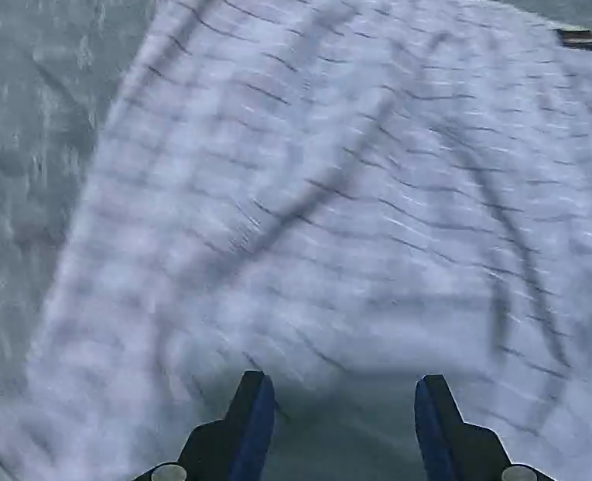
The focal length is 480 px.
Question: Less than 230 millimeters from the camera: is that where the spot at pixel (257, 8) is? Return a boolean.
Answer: True

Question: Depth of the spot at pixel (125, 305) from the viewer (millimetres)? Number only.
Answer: 134

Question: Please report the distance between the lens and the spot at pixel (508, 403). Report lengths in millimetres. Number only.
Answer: 136

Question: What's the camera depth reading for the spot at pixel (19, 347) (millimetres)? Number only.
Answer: 124

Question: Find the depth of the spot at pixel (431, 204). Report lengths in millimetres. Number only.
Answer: 160

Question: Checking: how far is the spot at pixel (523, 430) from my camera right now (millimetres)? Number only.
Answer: 132

